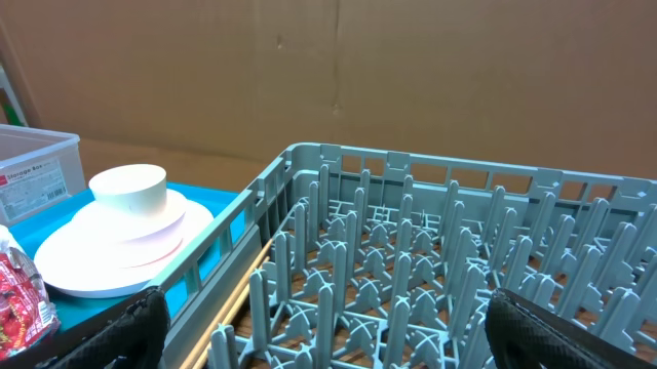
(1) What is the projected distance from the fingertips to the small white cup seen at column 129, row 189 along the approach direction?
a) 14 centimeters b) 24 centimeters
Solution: b
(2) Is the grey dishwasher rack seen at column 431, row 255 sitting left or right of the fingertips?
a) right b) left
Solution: a
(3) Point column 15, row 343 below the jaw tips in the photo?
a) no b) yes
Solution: b
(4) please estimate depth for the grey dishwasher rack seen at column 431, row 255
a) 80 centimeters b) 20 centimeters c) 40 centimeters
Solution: c
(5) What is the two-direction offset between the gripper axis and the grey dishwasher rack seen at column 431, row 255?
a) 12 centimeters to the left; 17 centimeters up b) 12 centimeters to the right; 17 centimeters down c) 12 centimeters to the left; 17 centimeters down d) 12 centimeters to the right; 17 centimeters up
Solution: b
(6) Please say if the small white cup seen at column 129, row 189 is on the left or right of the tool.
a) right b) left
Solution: b
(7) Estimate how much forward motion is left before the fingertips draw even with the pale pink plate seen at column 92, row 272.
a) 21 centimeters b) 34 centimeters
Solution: a
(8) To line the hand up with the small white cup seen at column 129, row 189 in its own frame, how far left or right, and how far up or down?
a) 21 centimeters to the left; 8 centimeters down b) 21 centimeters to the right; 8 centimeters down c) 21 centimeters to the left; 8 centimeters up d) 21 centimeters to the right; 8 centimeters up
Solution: a
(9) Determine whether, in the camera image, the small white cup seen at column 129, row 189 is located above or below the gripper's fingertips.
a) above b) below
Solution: a
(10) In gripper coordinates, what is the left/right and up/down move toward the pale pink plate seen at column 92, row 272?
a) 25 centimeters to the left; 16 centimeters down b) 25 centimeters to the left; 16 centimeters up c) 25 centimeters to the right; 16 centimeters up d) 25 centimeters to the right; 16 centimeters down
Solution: a
